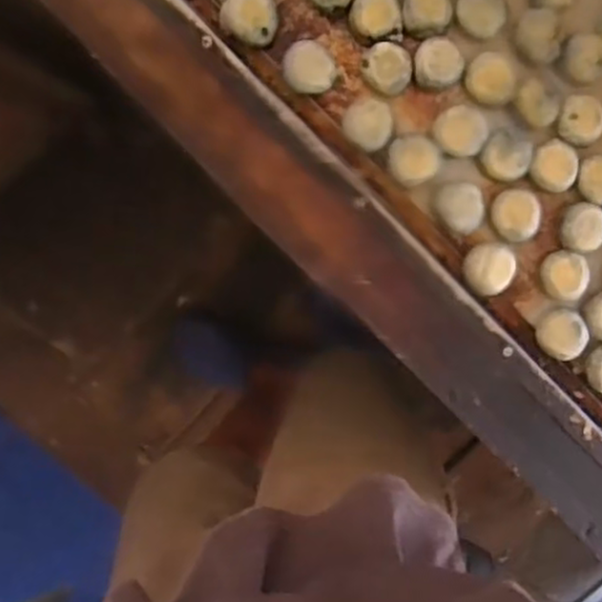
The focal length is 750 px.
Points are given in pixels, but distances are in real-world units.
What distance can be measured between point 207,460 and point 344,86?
0.464 meters

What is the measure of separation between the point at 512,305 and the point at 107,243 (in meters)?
0.947

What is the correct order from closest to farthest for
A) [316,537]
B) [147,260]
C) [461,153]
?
[316,537], [461,153], [147,260]

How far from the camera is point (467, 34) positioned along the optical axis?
544mm

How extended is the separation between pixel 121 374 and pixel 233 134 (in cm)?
96.7

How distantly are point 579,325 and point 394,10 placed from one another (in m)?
0.281

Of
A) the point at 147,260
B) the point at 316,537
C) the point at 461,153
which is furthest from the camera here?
the point at 147,260

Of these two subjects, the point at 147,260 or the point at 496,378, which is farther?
the point at 147,260

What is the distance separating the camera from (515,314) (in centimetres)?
60.2

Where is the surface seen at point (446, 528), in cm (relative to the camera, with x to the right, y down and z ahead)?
(10.7, 16.6, 53.7)

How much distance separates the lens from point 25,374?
140.4 cm

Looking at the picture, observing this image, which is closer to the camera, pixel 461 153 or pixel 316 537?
pixel 316 537

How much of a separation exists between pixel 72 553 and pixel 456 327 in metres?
1.296

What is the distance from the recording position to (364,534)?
0.485 metres

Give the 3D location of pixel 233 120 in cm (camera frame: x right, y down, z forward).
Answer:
(-4.6, -12.5, 52.3)

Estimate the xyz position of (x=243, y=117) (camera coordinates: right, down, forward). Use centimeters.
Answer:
(-3.9, -12.7, 52.2)

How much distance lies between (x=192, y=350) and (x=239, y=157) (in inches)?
36.18

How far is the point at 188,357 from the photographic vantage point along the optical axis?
1421 millimetres

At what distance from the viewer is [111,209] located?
1.371 metres

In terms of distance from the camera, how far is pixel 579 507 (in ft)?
1.793

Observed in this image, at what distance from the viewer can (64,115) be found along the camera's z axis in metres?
1.322

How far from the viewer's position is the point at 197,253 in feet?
4.583

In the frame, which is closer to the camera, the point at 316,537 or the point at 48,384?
the point at 316,537
